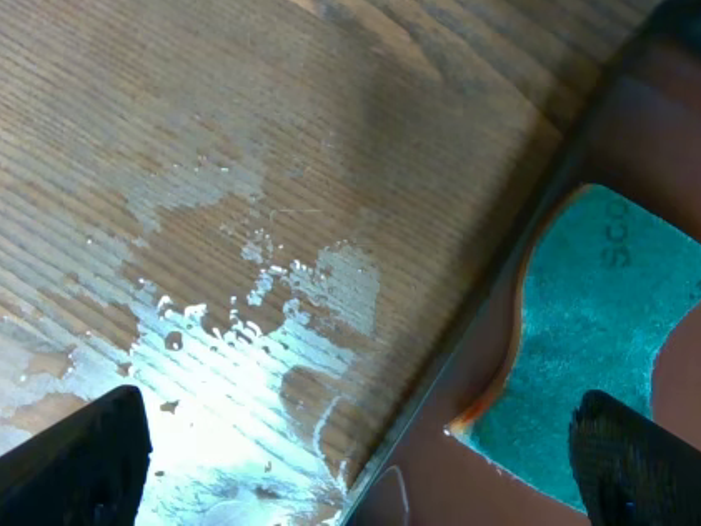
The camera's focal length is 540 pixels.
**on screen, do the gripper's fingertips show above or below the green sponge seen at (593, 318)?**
below

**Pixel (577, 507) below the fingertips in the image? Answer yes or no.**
yes

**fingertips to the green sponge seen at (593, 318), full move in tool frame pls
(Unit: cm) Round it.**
9 centimetres to the right, then 5 centimetres down, then 10 centimetres forward

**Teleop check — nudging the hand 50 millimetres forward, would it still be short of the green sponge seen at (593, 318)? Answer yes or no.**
yes

